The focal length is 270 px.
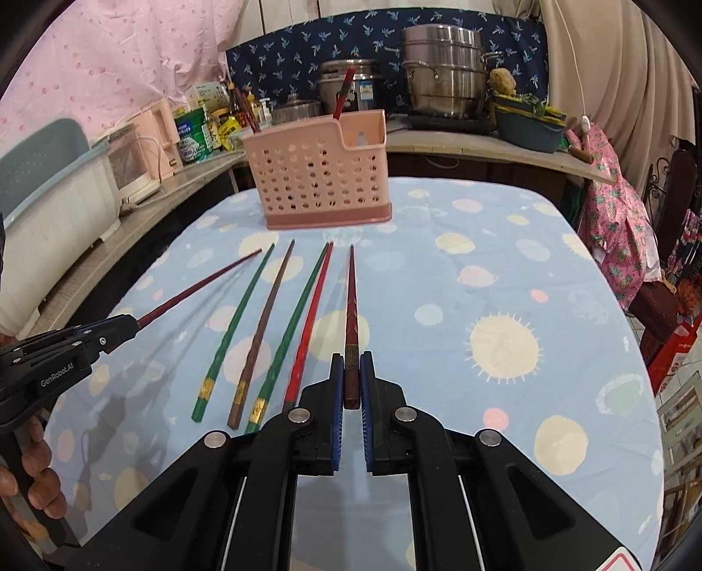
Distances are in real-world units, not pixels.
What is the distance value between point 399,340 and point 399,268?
0.302ft

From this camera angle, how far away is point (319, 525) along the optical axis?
0.12 m

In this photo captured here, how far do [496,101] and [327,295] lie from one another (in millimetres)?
790

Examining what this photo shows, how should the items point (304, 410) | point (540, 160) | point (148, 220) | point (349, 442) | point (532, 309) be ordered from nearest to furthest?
1. point (304, 410)
2. point (349, 442)
3. point (532, 309)
4. point (148, 220)
5. point (540, 160)

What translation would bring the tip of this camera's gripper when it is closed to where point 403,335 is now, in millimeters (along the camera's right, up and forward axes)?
(40, 3, 88)

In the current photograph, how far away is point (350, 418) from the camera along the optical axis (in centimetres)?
17.2

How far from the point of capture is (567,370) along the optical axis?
163mm

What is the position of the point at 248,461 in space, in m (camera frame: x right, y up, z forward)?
(-0.029, -0.046, 0.061)

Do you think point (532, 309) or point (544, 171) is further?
point (544, 171)

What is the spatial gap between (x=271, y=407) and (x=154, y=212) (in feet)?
1.46

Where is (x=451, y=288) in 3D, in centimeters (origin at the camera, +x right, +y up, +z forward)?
(9.4, 0.6, 24.8)

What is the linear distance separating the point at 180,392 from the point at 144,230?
342 millimetres

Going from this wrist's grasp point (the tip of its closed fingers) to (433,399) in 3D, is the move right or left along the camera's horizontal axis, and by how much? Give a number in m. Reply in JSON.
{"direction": "right", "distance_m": 0.055}

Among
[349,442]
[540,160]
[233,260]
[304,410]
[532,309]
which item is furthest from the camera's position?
[540,160]

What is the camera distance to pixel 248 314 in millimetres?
258

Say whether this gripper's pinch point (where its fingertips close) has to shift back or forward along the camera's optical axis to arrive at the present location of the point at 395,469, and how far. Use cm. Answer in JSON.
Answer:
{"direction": "back", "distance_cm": 6.7}

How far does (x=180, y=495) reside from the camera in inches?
1.68

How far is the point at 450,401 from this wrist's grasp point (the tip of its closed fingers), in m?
0.09

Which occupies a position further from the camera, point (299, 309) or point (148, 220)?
point (148, 220)

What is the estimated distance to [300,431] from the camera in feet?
0.23

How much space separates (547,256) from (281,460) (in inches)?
13.38

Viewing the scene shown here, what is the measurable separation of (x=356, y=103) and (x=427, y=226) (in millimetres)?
699

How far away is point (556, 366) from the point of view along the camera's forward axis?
0.17m

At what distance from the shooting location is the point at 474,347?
0.20 m

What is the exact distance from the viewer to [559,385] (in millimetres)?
157

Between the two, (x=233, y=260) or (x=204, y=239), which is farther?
(x=204, y=239)

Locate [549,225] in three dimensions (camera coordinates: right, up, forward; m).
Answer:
(0.294, 0.105, 0.319)
